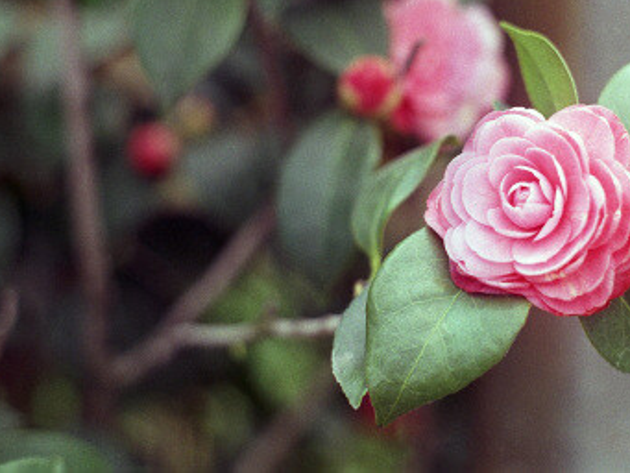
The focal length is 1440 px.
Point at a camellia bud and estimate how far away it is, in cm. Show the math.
Location: (370, 87)
Edge pixels: (351, 63), (390, 111)
Span in the image = sqrt((390 - 351)^2 + (111 - 63)^2) = 62 px
Actual span ≈ 2.6 cm
Distance = focal length * actual span / span in the image = 1440 * 2.6 / 62 = 60.4 cm
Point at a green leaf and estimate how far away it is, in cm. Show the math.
Location: (429, 329)
Edge pixels: (385, 424), (442, 246)
Span in the image = sqrt((442 - 385)^2 + (424 - 246)^2) = 187 px
Actual span ≈ 5.6 cm
Distance = focal length * actual span / span in the image = 1440 * 5.6 / 187 = 43.1 cm
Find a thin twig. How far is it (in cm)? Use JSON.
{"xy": [82, 183], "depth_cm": 67.8}
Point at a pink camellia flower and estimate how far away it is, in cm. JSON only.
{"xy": [545, 209], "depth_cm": 43.5}
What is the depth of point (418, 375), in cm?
43.0
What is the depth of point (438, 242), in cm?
44.9
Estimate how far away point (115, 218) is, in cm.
76.7
